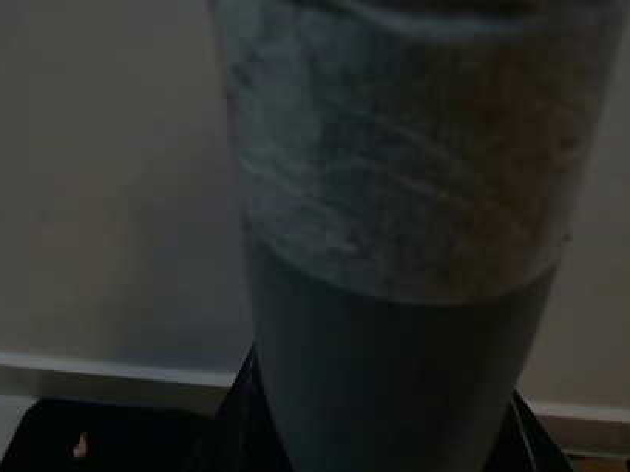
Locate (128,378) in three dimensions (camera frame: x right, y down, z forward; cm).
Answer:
(-23.4, 18.0, 78.9)

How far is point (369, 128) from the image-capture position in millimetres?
64

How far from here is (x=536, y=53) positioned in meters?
0.079

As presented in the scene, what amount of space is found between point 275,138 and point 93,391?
2.706 feet

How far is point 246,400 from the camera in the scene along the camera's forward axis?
2.76 inches

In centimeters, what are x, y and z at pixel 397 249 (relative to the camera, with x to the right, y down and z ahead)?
(0.9, 0.1, 6.6)

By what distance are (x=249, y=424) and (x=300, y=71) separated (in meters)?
0.041

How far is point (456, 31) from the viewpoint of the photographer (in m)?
0.076

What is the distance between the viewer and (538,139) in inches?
2.36

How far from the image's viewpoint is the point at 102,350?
77.6 centimetres

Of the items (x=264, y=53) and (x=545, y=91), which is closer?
(x=545, y=91)

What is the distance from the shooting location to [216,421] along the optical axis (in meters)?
0.071

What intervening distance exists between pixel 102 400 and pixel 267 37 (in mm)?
828

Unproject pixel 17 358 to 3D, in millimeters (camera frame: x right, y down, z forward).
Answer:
(-378, 157, 799)

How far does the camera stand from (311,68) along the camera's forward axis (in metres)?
0.080

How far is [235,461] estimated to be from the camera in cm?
6.3

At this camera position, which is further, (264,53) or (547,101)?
(264,53)

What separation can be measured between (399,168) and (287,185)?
1.2cm

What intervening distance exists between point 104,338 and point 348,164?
29.61 inches

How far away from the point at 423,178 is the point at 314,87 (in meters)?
0.016
